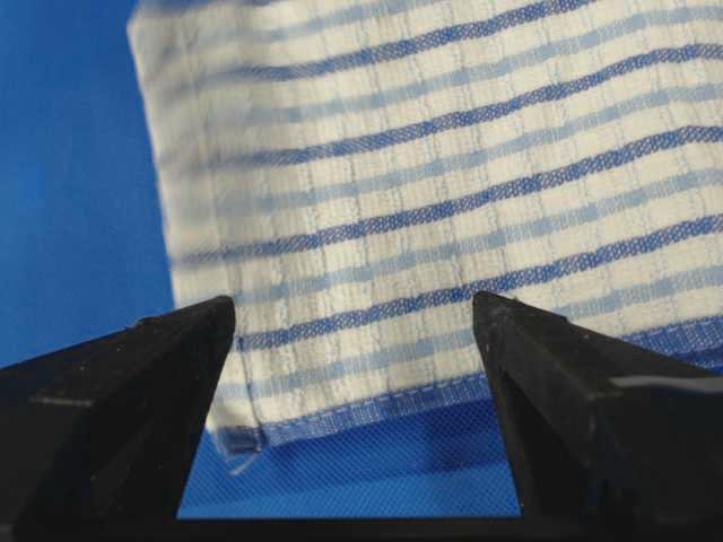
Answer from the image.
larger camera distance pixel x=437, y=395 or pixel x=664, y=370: Pixel x=437, y=395
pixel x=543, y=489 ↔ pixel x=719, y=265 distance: 117 mm
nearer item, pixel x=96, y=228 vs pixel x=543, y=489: Pixel x=543, y=489
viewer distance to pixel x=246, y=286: 219 mm
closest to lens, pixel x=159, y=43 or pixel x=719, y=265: Pixel x=719, y=265
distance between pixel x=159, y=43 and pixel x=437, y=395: 148 mm
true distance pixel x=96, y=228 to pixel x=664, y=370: 198 mm
